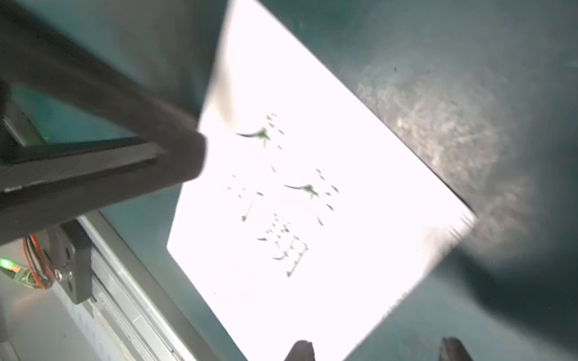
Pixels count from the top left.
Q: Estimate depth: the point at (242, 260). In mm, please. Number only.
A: 185
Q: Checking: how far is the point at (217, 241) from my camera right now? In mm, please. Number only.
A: 195
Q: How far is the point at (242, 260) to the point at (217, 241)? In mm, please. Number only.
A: 17
